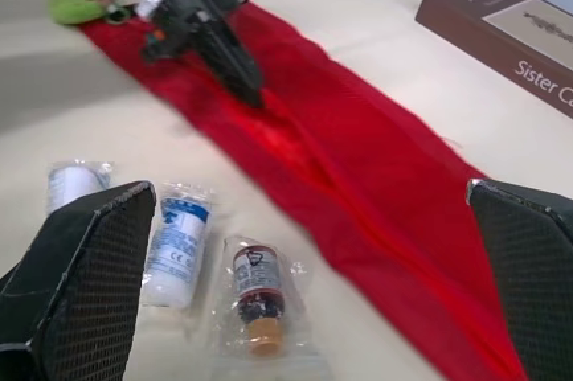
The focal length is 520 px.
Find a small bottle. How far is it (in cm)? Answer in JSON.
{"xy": [258, 291], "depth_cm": 29.7}
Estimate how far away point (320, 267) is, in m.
0.332
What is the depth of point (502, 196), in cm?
8.8
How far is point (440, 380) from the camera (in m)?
0.289
